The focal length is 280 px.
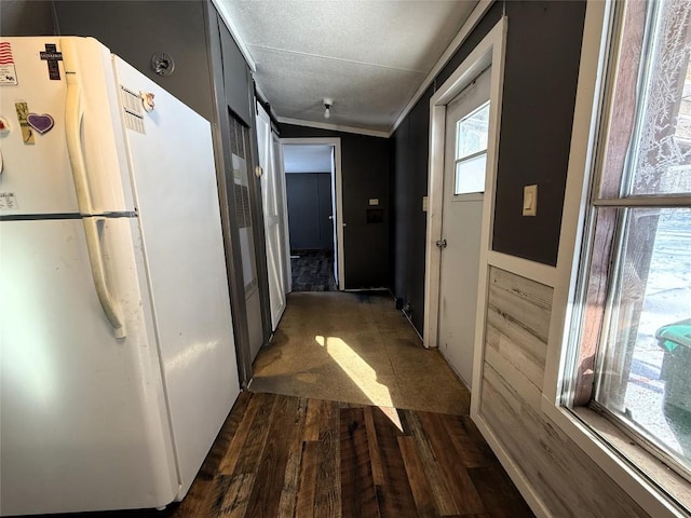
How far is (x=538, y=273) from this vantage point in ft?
3.41

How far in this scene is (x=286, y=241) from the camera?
3891 mm

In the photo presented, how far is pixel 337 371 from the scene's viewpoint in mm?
2100

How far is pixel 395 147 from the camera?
341 centimetres

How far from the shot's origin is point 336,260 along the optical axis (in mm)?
4340

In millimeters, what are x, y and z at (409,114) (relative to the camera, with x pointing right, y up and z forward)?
(636, 1426, 2740)

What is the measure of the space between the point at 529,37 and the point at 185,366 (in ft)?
6.26

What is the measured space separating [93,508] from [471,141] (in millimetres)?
2603

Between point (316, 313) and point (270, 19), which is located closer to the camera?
point (270, 19)

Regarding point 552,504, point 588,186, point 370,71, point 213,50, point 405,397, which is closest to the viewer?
point 588,186

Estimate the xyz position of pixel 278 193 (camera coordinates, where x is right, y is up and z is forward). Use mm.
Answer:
(-825, 798, 3385)

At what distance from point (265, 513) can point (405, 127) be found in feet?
10.4

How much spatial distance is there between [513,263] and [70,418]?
5.91 ft

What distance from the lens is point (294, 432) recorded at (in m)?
1.54

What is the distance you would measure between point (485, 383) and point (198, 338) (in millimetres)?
1468

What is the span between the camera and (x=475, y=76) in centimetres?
161

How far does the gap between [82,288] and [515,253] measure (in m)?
1.62

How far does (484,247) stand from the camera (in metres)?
1.41

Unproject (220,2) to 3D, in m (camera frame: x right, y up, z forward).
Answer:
(-0.68, 1.40, 1.51)

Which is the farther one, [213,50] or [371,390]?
[371,390]

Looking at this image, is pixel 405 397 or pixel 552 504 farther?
pixel 405 397

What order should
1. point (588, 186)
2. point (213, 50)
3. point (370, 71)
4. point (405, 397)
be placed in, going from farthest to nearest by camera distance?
point (370, 71), point (405, 397), point (213, 50), point (588, 186)

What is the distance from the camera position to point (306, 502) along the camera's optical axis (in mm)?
1167
